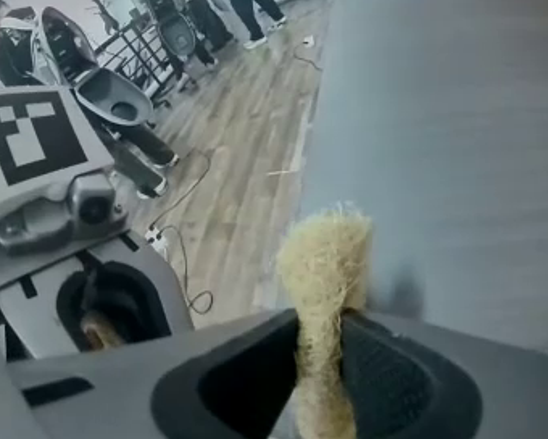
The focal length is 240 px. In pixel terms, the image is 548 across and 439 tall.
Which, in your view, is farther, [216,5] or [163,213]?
[216,5]

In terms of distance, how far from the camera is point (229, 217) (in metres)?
1.32

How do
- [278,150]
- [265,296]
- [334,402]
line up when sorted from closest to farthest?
[334,402]
[265,296]
[278,150]

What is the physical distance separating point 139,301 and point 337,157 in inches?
7.49

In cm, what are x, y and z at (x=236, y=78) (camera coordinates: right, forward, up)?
(-42.4, 225.2, 141.2)

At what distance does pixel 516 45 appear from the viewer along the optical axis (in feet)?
0.55

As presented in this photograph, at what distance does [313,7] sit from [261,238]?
341.4cm

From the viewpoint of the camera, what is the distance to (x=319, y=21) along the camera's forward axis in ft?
7.38

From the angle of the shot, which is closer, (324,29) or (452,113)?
(452,113)

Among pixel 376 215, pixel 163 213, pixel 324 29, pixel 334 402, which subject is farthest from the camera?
pixel 324 29

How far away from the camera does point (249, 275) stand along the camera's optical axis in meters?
1.10

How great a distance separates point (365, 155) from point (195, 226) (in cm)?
131.6

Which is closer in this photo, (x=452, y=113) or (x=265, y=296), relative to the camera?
(x=452, y=113)

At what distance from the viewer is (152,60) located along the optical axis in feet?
9.85

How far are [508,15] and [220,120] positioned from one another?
1.97m

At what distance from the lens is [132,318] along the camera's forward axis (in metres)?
0.14

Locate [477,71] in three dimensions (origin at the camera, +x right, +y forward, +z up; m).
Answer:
(0.219, 0.179, 0.160)

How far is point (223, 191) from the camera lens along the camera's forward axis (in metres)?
1.45

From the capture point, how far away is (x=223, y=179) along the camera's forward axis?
1.50m

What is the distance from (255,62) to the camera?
2.29 metres

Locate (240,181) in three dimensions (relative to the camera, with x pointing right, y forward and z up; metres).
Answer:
(-0.195, 1.418, 0.218)

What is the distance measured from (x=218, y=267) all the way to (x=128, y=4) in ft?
13.65

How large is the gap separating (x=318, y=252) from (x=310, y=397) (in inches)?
2.90
